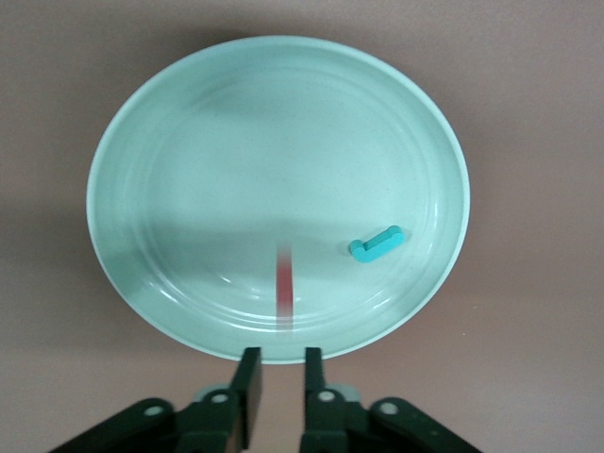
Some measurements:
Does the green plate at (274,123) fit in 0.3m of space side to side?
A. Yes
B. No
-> A
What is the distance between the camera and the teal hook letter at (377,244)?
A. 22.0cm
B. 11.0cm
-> A
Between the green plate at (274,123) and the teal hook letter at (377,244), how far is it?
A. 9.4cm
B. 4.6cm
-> A
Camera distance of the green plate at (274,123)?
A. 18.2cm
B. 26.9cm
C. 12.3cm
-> A
